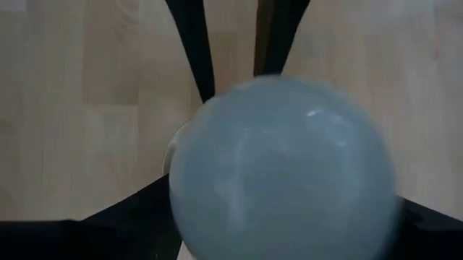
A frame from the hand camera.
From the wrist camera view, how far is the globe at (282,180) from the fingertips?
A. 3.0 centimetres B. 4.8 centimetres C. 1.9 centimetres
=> B
